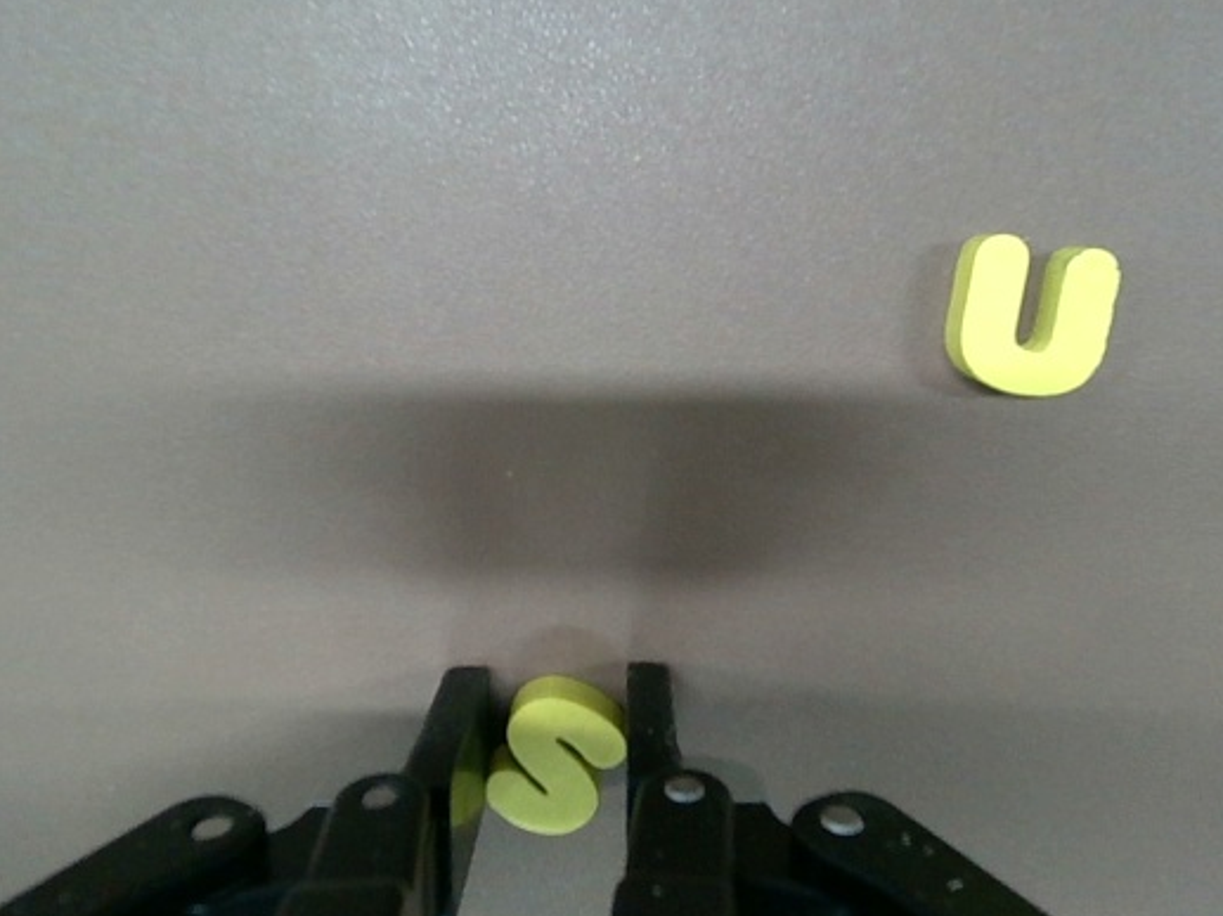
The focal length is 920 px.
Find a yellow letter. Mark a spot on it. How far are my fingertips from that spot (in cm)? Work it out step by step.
Where the fingertips would meet: pixel (553, 721), depth ~ 16.4 cm
Yellow letter: pixel (564, 720), depth ~ 14.5 cm
Ahead = object depth - fingertip depth = 14.5 - 16.4 = -1.9 cm
Right of the fingertips ~ 0.3 cm
Down from the fingertips ~ -0.7 cm
Total distance = sqrt(ahead**2 + right**2 + down**2) = sqrt((-1.9)**2 + 0.3**2 + (-0.7)**2) = 2.0 cm
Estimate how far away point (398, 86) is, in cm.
14.2
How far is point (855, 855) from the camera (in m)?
0.102
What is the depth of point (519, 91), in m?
0.142
